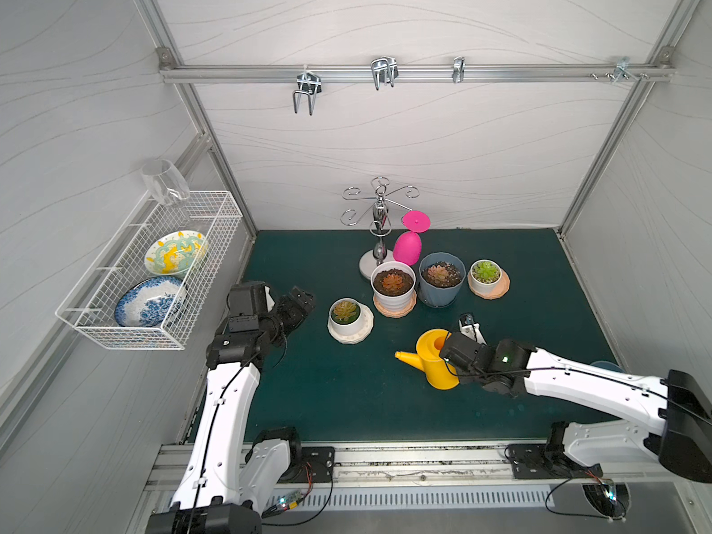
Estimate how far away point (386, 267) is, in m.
1.011
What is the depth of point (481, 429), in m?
0.810
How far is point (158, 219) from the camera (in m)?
0.733
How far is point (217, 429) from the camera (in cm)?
43.3
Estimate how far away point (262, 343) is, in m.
0.538
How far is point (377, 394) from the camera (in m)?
0.858
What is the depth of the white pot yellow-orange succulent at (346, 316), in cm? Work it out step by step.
Real size: about 9.8 cm
Edge pixels: (329, 316), (363, 316)
Apparent size = 363 - 329 = 34 px
Focal length: about 330 px
Distance = focal length * real size / apparent size = 330 * 9.8 / 34 = 95.1 cm
